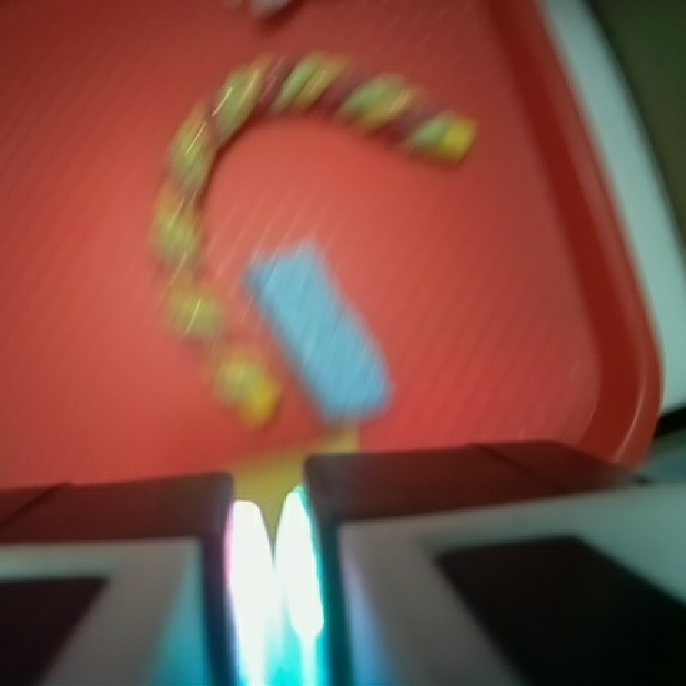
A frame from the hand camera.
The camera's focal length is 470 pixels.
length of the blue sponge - 3 inches
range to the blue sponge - 7 inches
